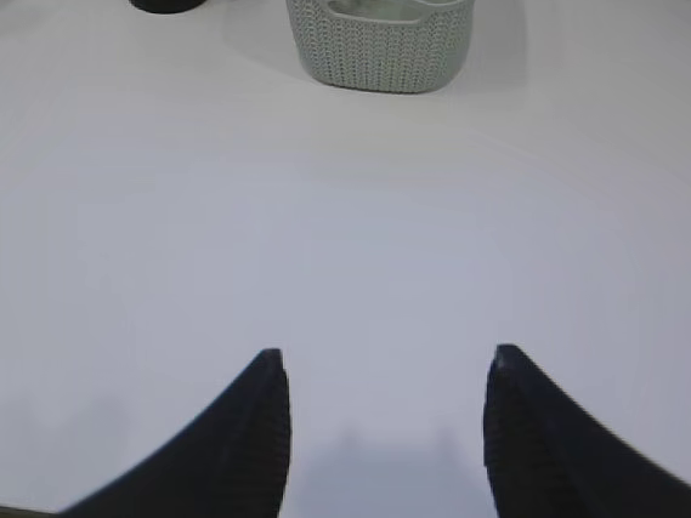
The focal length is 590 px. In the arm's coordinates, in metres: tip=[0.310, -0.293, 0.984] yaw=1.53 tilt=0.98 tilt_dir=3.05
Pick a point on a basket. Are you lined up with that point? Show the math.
Basket: at (379, 44)
Where the gripper would land if lowered straight down: (345, 513)
Error right in the image ≈ 0.017 m
Error up in the image ≈ 0.326 m
Image right, in the arm's axes = (cos(yaw), sin(yaw)) = (cos(1.53), sin(1.53)) = (0.041, 0.999)
Image up, in the arm's axes = (-sin(yaw), cos(yaw)) = (-0.999, 0.041)
Move = error right · image right + error up · image up = 0.017 · (0.041, 0.999) + 0.326 · (-0.999, 0.041) = (-0.325, 0.030) m
New position = tip + move = (0.310, -0.293) + (-0.325, 0.030) = (-0.015, -0.263) m
Distance to move = √((-0.325)² + 0.030²) = 0.326 m
Lined up (within 0.02 m)? 0.326 ≥ 0.02, so no
